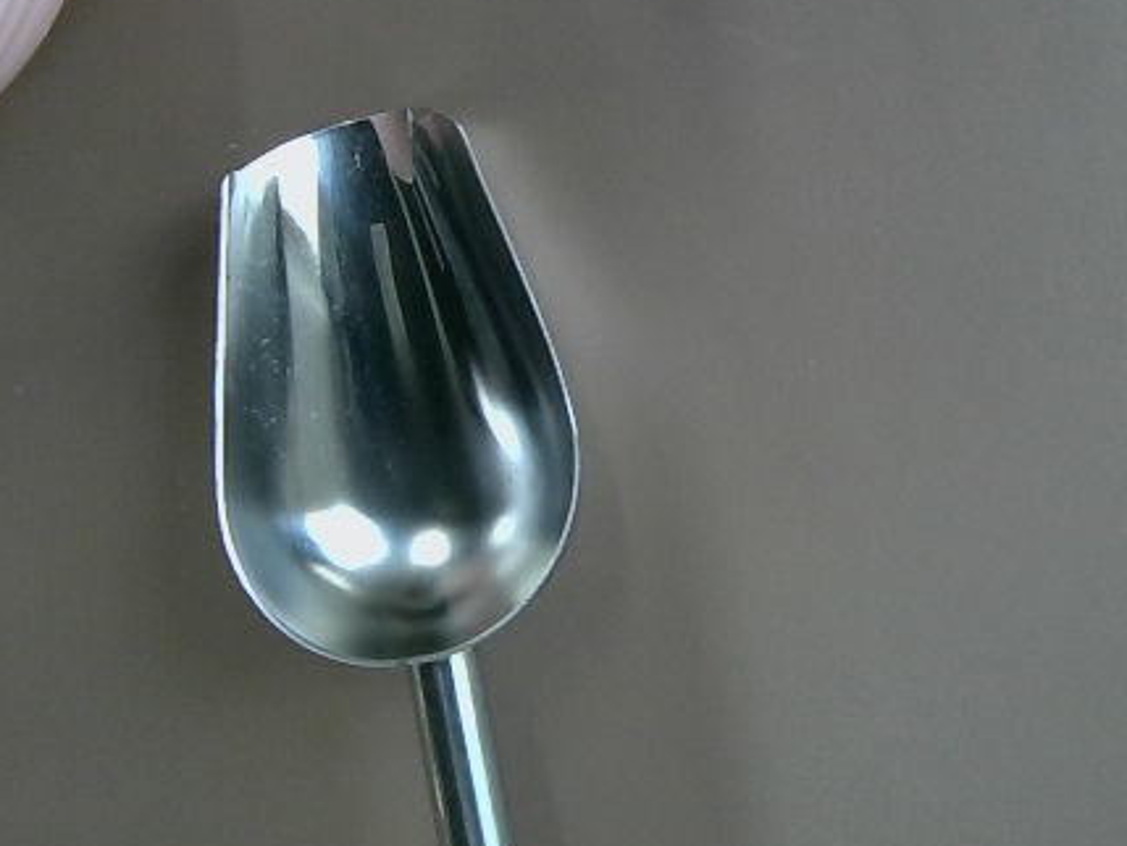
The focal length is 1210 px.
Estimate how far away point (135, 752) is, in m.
0.367
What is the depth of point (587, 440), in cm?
34.3
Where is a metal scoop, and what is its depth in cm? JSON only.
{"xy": [392, 408], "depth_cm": 32.4}
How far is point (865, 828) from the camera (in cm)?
34.0
